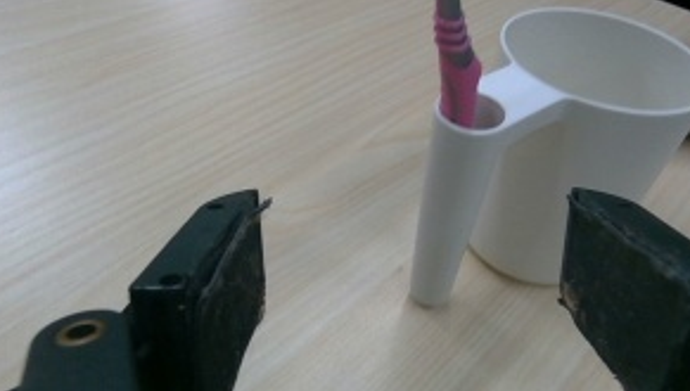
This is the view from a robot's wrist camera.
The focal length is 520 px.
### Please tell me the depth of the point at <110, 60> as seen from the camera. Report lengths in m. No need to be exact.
Approximately 0.34 metres.

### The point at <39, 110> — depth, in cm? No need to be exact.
Approximately 30 centimetres.

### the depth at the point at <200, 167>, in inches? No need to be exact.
Approximately 11 inches.

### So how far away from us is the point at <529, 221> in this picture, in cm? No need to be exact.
Approximately 20 centimetres.

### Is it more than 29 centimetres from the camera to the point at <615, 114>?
No.

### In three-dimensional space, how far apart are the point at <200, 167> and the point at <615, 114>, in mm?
Approximately 198 millimetres.

